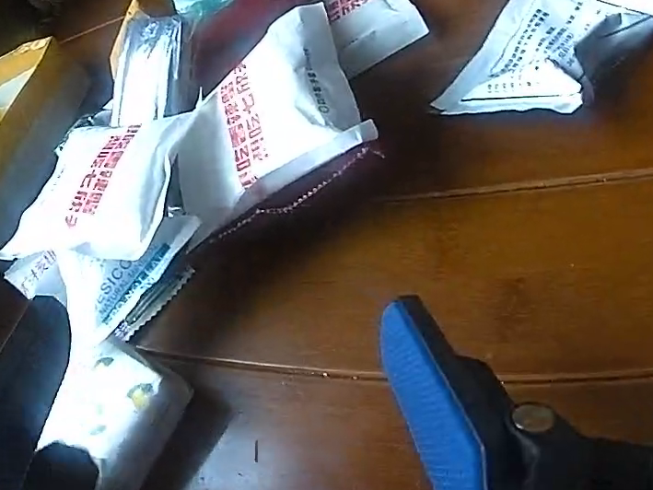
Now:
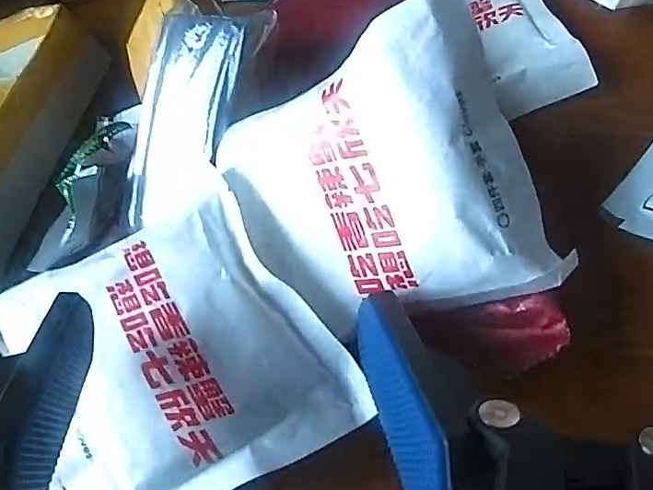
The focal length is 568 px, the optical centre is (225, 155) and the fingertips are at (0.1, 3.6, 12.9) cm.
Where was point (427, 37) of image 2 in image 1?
[290, 20]
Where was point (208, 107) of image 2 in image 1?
[162, 79]
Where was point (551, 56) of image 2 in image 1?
[393, 19]
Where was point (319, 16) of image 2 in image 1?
[239, 22]
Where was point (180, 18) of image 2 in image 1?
[138, 22]
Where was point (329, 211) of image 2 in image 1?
[228, 126]
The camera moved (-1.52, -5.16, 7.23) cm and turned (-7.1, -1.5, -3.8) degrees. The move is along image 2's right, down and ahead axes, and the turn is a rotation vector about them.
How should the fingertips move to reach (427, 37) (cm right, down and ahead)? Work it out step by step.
In image 1: (290, 20)
Lens distortion: too large to triangulate
Depth by eye ≈ 11.8 cm
Right of the camera ≈ 4.5 cm
Down from the camera ≈ -2.6 cm
Offset = (right, down, depth) - fingertips = (4.5, -2.6, 11.8) - (0.1, 3.6, 12.9) = (4.4, -6.2, -1.1) cm
If I closed now, would that point be between the fingertips? no
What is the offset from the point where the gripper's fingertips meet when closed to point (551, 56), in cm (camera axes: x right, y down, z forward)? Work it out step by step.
In image 1: (393, 19)
Lens distortion: too large to triangulate
Depth by eye ≈ 15.2 cm
Right of the camera ≈ 10.0 cm
Down from the camera ≈ -3.0 cm
Offset = (right, down, depth) - fingertips = (10.0, -3.0, 15.2) - (0.1, 3.6, 12.9) = (9.9, -6.6, 2.3) cm
If I closed now, would that point be between the fingertips? no
